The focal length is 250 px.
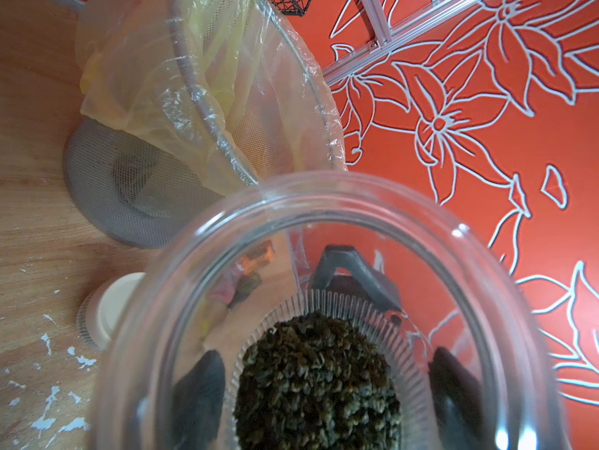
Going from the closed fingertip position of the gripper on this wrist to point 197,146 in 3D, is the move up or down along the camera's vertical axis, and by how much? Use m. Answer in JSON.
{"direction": "up", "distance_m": 0.105}

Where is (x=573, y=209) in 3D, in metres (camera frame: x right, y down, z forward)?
(0.557, -0.029, 0.454)

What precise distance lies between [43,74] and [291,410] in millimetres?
500

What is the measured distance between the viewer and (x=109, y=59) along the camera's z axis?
0.196 m

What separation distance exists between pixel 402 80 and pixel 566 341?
663 mm

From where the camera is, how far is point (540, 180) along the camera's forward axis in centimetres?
48.0

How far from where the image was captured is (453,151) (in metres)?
0.566

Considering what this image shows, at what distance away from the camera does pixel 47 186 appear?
1.119ft

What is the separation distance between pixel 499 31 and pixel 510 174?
30.4 cm

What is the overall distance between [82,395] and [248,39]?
0.450m

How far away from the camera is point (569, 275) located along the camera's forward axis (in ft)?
1.511

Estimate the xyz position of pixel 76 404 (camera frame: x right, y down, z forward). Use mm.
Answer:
(-249, 189, 319)

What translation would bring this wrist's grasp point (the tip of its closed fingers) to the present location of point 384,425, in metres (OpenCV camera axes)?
(0.017, 0.012, -0.017)

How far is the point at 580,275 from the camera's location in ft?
1.480

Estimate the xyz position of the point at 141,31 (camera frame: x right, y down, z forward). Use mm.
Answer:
(-112, -130, 190)

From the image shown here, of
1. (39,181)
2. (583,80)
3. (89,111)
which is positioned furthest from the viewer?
(583,80)

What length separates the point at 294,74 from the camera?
1.211ft

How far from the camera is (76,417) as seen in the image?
316mm

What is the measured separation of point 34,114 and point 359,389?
47.1 cm

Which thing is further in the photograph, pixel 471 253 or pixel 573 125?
pixel 573 125

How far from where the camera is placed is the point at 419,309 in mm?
86

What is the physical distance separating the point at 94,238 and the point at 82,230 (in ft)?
0.053

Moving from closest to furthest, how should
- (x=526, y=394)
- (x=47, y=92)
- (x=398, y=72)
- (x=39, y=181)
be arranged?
(x=526, y=394), (x=39, y=181), (x=47, y=92), (x=398, y=72)

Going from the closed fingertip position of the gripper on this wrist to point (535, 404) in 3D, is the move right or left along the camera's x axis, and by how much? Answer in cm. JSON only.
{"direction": "right", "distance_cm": 5.0}

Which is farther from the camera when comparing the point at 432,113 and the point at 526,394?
the point at 432,113

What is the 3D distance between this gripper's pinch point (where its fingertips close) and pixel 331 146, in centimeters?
30.4
